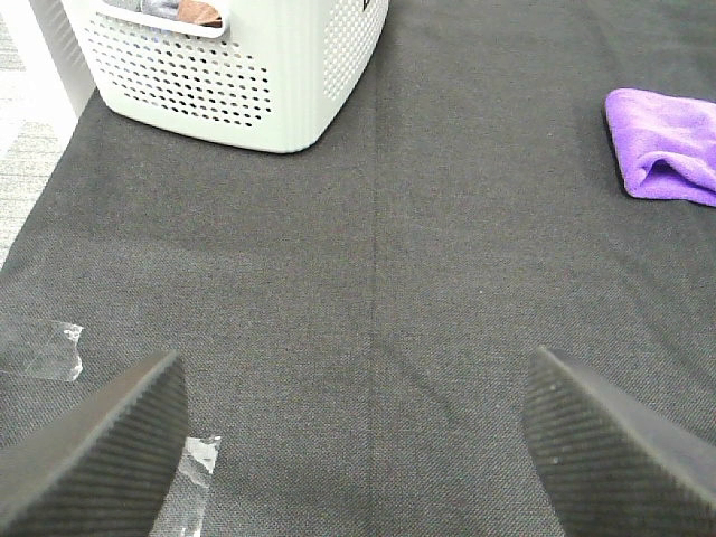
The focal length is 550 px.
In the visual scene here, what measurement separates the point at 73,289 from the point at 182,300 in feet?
0.276

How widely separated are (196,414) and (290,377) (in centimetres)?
6.5

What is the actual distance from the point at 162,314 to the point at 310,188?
172 millimetres

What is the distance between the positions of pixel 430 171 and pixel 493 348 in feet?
0.625

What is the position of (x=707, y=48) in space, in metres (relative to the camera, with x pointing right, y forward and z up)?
(0.431, 0.682, 0.240)

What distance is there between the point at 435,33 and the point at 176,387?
655 millimetres

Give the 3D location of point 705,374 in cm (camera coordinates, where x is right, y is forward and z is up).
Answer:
(25.0, 39.8, -9.3)

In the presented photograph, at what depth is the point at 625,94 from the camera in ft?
1.915

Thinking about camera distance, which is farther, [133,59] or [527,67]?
[527,67]

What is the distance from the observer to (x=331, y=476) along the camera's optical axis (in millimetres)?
343

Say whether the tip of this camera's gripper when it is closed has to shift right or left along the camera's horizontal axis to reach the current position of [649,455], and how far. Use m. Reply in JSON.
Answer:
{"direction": "right", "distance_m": 0.041}

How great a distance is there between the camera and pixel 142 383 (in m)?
0.099

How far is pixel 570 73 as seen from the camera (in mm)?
637

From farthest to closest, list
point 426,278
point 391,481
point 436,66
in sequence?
point 436,66, point 426,278, point 391,481

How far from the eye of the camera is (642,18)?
2.371ft

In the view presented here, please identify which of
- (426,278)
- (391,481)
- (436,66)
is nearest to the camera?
(391,481)

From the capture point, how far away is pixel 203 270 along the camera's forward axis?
440 millimetres

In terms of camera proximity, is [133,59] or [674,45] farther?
[674,45]

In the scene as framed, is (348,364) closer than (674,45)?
Yes

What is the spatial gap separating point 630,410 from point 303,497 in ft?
0.932

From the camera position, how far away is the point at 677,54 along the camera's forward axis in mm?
672

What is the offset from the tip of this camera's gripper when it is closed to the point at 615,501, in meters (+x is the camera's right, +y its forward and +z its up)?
(0.040, -0.035, -0.008)

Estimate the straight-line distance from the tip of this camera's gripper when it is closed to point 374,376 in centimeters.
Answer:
27.3

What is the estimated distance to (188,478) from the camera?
1.112 ft

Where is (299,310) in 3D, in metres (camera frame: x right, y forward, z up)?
(-0.043, 0.419, -0.050)

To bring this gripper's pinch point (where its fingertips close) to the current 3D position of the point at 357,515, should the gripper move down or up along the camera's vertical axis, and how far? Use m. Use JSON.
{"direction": "down", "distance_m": 0.129}

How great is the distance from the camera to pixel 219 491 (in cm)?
33.4
